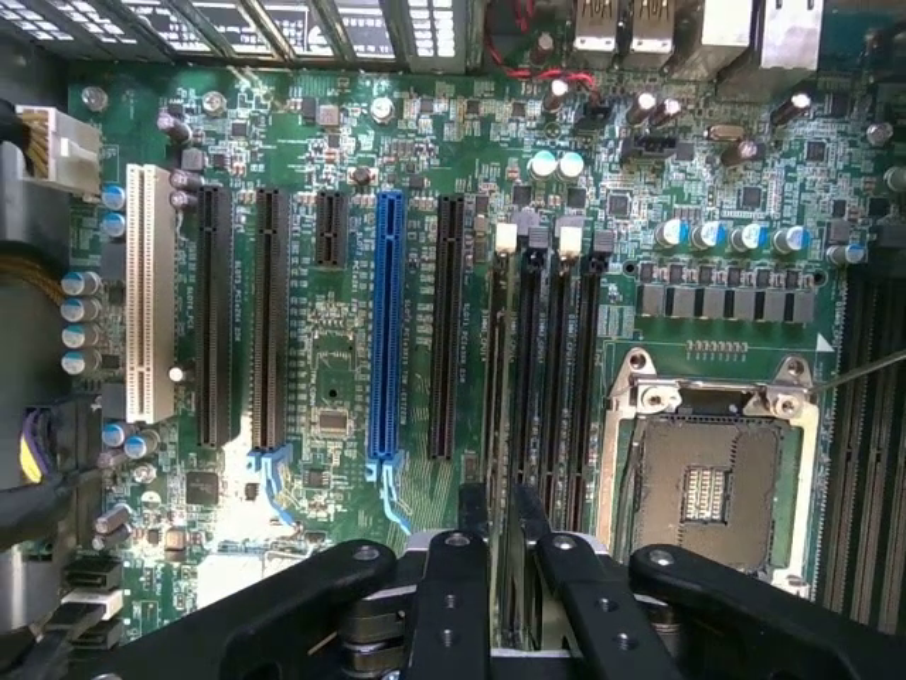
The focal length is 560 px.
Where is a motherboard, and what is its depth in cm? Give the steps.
Position in the image: (388, 289)
Edge pixels: (96, 352), (837, 352)
Size in the image = 837 − 96 = 741 px
Real size ≈ 26.1 cm
Depth = focal length × real size ÷ size in the image = 560 × 26.1 ÷ 741 = 19.7 cm
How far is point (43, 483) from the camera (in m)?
0.148
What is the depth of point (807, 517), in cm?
19.9
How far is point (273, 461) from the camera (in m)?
0.188
